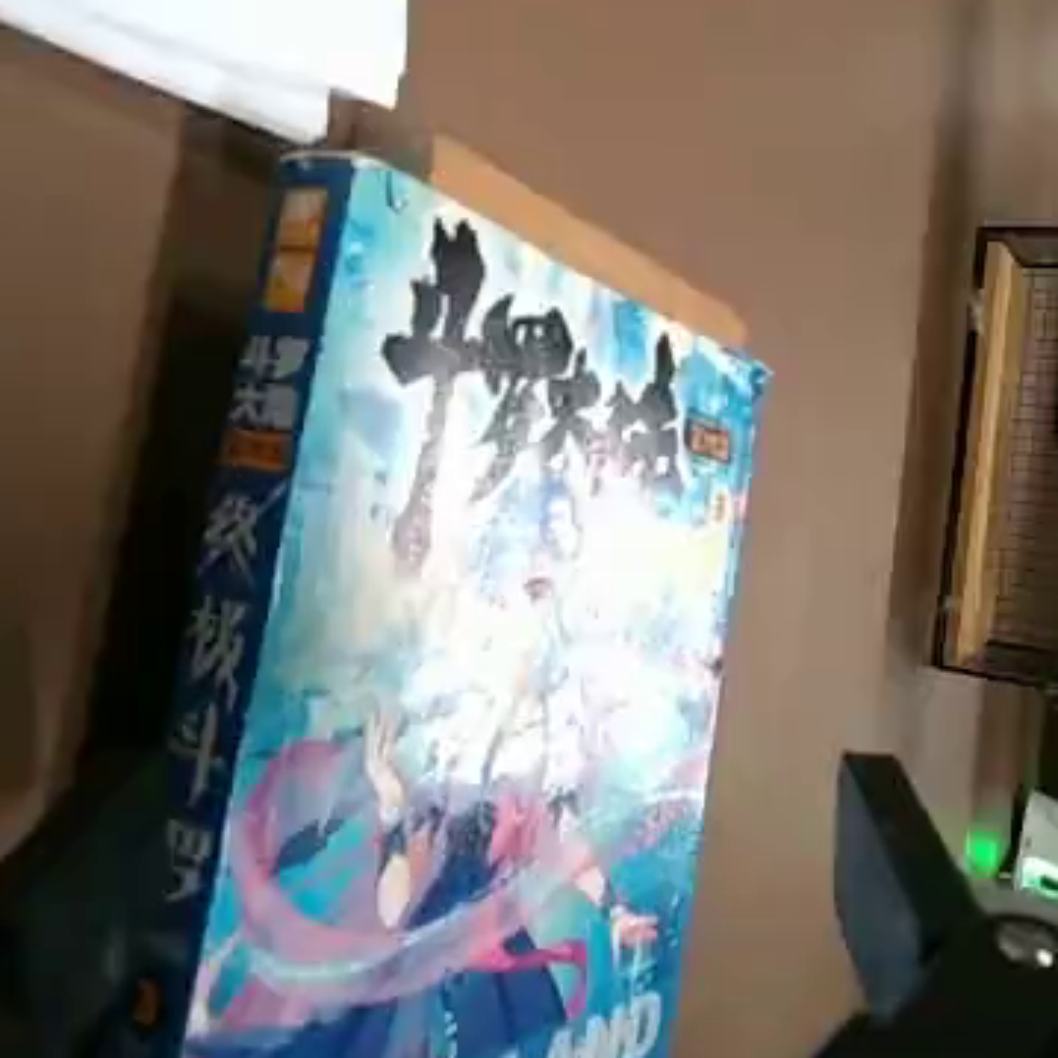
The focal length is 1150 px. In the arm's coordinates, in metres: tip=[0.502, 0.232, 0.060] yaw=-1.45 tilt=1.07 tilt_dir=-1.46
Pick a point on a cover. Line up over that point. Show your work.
Cover: at (508, 649)
Going straight down, the gripper lands at: (372, 734)
Gap right in the picture ≈ 0.033 m
Gap up in the picture ≈ 0.002 m
Picture right, in the arm's axes = (cos(yaw), sin(yaw)) = (cos(-1.45), sin(-1.45)) = (0.121, -0.993)
Picture up, in the arm's axes = (-sin(yaw), cos(yaw)) = (0.993, 0.121)
Move = gap right × picture right + gap up × picture up = 0.033 × (0.121, -0.993) + 0.002 × (0.993, 0.121) = (0.006, -0.033) m
Goal = tip + move = (0.502, 0.232) + (0.006, -0.033) = (0.508, 0.199) m
Distance to move = √(0.006² + (-0.033)²) = 0.034 m
Lined up before moving (within 0.02 m)? 0.034 ≥ 0.02, so no
